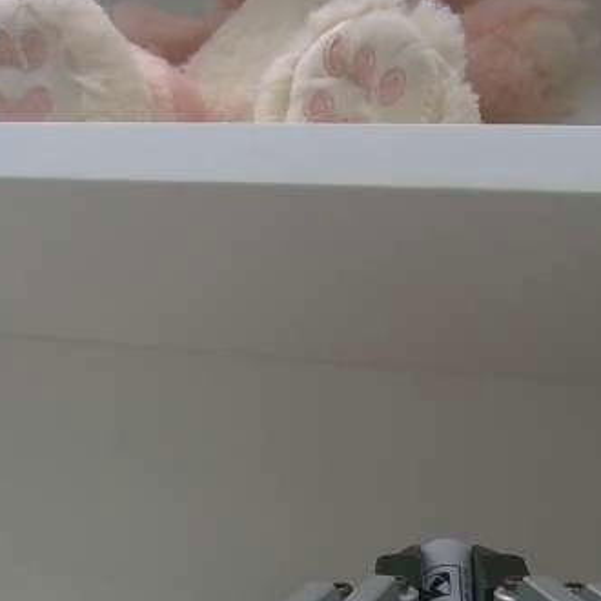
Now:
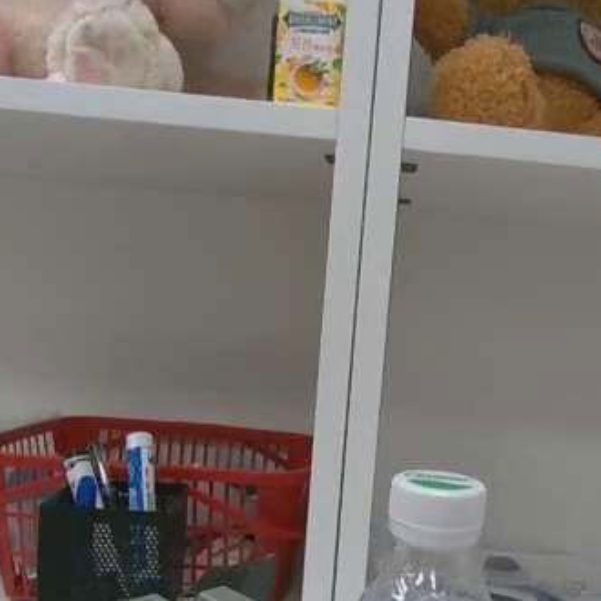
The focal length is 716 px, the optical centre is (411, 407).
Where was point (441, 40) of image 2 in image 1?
out of view
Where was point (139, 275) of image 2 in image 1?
[354, 500]
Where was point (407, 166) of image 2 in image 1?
out of view
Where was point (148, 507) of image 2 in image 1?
out of view
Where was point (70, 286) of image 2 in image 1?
[252, 513]
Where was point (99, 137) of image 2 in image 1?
[331, 254]
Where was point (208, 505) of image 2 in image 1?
out of view
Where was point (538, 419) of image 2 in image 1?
out of view
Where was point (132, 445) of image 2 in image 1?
out of view
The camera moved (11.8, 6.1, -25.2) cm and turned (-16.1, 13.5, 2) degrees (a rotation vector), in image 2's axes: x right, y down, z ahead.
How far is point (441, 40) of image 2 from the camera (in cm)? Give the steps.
Match in image 1: out of view, so can't triangulate
Depth by eye: about 53.3 cm
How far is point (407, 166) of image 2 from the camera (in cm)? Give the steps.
Match in image 1: out of view, so can't triangulate
Depth by eye: about 45.9 cm
